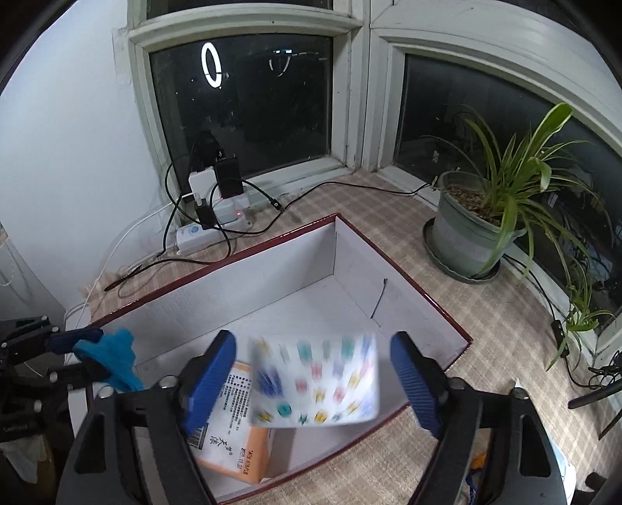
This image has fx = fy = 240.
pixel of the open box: (392, 279)
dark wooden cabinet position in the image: not in view
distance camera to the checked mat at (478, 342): 10.0 in
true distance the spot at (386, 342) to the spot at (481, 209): 9.5 in
